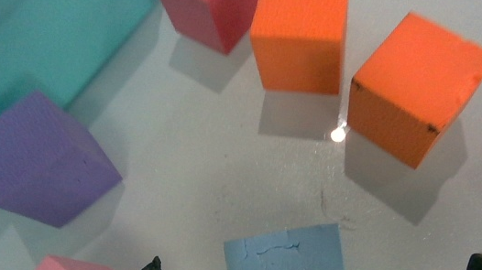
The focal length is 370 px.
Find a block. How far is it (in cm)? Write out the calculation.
Pixel: (413, 86)
Edges: (374, 142), (450, 31)
Span in pixels = √((450 - 374)² + (142 - 31)²) = 135 px
True span ≈ 8.2 cm
Distance from the camera = focal length · true span / span in pixels = 370 · 8.2 / 135 = 22.5 cm
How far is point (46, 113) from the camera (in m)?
0.24
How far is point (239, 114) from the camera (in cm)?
29.6
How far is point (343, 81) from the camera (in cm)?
28.6
